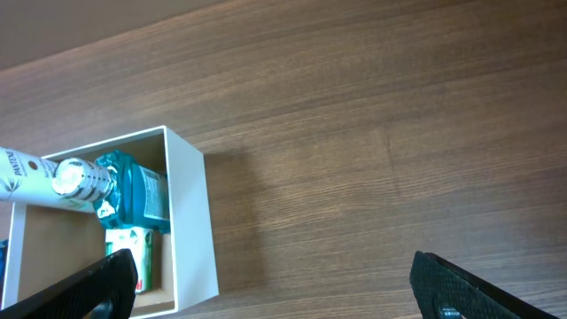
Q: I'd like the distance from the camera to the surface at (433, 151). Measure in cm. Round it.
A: About 36 centimeters.
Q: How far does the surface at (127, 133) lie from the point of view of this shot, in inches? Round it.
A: About 17 inches.
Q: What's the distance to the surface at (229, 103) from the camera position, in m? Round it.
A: About 0.43 meters.
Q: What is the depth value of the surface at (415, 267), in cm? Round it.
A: About 10 centimeters.
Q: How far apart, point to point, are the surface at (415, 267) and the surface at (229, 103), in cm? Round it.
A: About 37 centimeters.
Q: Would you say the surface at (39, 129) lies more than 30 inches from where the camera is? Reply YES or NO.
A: NO.
